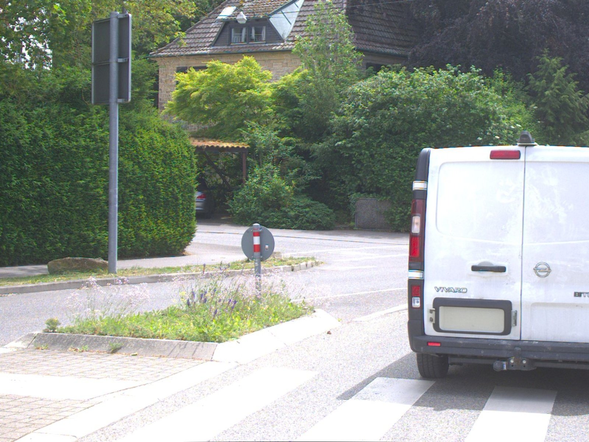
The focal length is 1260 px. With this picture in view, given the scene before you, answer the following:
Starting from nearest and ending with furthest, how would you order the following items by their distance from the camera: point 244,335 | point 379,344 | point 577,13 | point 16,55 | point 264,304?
point 244,335 < point 379,344 < point 264,304 < point 16,55 < point 577,13

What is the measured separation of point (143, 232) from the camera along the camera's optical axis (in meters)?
27.3

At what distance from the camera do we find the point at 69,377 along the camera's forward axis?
10063 mm

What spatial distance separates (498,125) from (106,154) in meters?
20.2

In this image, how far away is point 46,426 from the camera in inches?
315

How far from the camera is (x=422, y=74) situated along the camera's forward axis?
46.0m

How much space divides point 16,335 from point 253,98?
32.4 m

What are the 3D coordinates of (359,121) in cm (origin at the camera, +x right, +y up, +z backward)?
(223, 336, -4290)

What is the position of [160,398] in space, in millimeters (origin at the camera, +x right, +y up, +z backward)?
(-971, -1276, -9135)

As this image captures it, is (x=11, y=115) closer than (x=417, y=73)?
Yes

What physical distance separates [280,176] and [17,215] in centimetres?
1942

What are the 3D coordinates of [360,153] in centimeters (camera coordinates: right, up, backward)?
(224, 228, -4296)

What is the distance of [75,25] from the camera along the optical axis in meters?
21.7

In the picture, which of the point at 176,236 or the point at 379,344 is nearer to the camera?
the point at 379,344

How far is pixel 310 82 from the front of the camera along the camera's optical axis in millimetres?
44680

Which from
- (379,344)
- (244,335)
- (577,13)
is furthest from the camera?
(577,13)

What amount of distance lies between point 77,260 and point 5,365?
11613mm

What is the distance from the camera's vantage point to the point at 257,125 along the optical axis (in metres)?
46.1

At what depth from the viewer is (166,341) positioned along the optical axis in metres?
11.8

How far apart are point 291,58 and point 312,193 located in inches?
367

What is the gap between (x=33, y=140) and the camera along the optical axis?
2461 cm

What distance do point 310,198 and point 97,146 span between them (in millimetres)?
17516

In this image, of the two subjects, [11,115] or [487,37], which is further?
[487,37]
